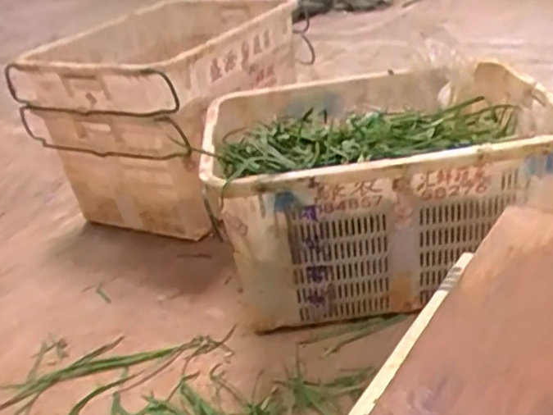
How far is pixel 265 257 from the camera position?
3.675ft

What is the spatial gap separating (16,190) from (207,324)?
3.134ft

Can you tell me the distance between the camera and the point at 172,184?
1.498m

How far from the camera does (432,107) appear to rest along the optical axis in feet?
4.467

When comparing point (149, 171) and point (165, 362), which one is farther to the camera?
point (149, 171)

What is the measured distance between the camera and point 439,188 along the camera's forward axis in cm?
104.0

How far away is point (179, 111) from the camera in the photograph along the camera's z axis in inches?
52.09

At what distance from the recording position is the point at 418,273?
1136 millimetres

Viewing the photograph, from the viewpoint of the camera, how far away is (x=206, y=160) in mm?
1098

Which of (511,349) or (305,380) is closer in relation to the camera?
(511,349)

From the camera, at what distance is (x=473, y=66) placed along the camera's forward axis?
51.89 inches

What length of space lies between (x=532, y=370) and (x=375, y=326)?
0.649 metres

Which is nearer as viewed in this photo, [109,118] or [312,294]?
[312,294]

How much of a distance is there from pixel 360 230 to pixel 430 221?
12.5 cm

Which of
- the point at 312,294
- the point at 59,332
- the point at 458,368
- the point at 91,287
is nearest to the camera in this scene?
the point at 458,368

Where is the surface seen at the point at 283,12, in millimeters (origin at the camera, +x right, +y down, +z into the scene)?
(20, -531, 1687)

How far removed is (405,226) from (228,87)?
27.02 inches

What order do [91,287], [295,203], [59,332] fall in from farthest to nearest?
[91,287] → [59,332] → [295,203]

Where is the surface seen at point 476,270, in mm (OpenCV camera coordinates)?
(223, 70, 682)

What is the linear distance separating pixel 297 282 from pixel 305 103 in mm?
439

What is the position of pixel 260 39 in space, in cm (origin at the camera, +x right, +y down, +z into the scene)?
(-4.1, -44.0, 162.7)

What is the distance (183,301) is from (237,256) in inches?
11.42

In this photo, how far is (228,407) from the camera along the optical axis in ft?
3.500
